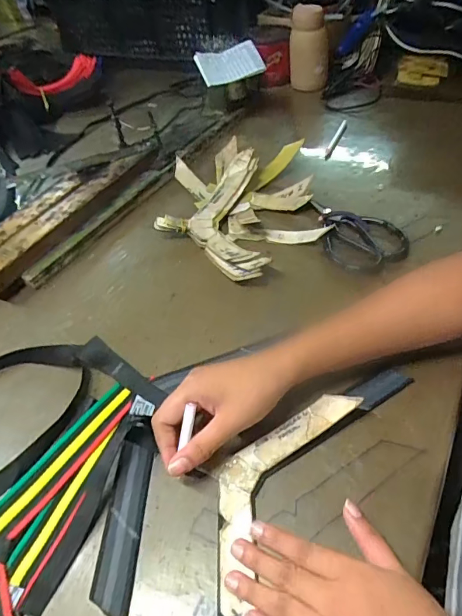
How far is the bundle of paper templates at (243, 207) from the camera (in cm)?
59.3
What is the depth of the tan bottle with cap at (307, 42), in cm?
83.7
